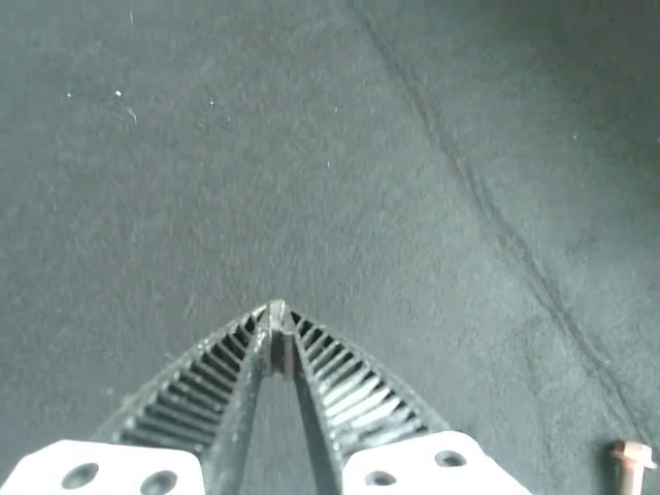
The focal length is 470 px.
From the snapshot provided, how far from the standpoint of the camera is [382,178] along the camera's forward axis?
0.264 meters

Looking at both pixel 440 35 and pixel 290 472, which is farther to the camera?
pixel 440 35

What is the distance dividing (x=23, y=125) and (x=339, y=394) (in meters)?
0.241

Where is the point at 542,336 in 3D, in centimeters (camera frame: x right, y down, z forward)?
(11.6, 5.1, 24.6)

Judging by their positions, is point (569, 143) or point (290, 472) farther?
point (569, 143)

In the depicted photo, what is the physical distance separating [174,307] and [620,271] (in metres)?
0.241

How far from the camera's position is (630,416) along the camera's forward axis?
0.238 m

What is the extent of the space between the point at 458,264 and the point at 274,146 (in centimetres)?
11.9

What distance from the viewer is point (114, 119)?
256mm

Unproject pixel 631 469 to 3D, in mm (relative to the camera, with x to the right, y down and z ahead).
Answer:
(148, 110, 222)

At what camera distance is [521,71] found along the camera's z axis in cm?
30.1

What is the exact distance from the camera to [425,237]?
0.255 metres

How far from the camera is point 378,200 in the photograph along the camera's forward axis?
0.849 ft

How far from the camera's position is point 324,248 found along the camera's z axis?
0.808 feet

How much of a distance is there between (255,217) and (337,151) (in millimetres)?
62

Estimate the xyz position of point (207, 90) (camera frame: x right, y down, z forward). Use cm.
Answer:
(-6.5, -8.5, 26.8)

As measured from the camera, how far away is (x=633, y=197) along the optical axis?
0.282m

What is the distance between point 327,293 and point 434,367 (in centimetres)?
6.4

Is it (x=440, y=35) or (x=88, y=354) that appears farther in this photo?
(x=440, y=35)

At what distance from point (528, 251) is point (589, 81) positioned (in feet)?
0.431

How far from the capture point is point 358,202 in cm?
25.7
